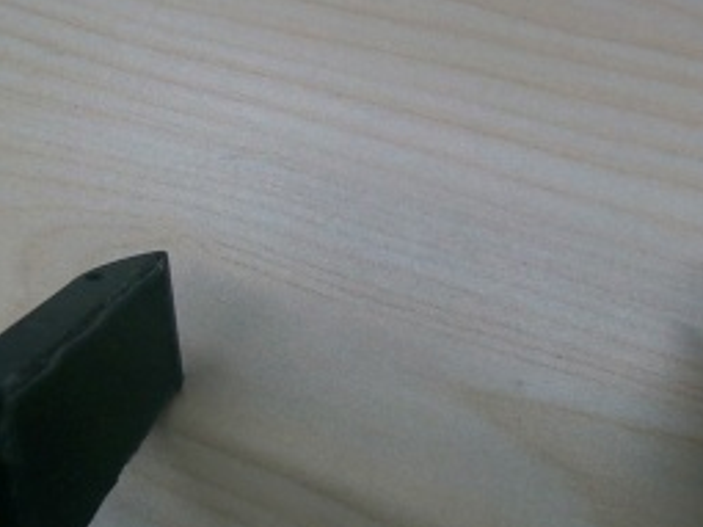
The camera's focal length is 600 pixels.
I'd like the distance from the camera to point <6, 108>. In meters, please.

about 0.130 meters

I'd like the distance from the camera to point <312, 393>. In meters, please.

about 0.100 meters

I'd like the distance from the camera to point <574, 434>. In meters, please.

about 0.094 meters

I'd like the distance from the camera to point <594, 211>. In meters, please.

about 0.109 meters

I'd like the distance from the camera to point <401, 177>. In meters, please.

about 0.116 meters

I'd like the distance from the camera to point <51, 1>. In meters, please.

about 0.143 meters

